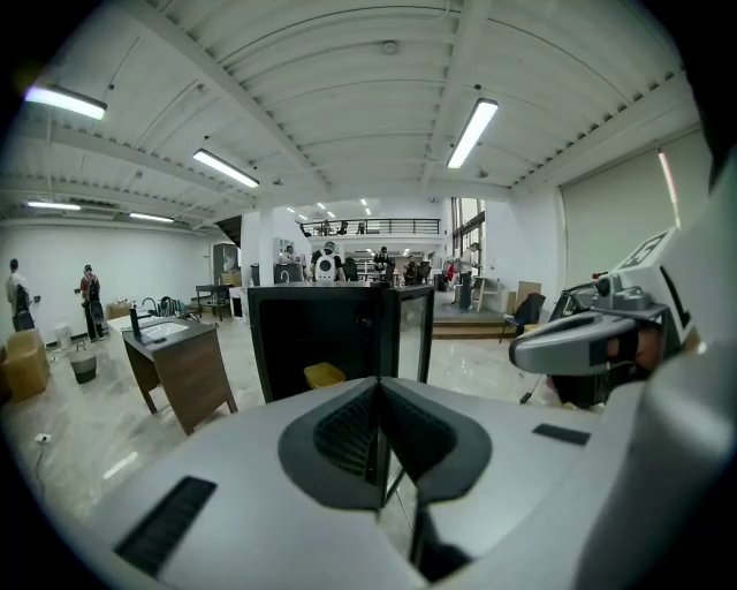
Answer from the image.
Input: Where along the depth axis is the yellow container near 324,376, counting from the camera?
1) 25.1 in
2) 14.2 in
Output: 1
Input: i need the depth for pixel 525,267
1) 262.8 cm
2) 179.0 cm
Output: 1
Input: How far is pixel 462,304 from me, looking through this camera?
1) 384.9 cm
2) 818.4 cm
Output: 1
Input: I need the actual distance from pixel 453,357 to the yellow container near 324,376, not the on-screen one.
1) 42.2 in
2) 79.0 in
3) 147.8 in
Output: 2
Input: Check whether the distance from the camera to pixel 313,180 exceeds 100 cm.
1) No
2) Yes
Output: 2
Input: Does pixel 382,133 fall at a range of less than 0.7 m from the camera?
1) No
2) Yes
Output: 1
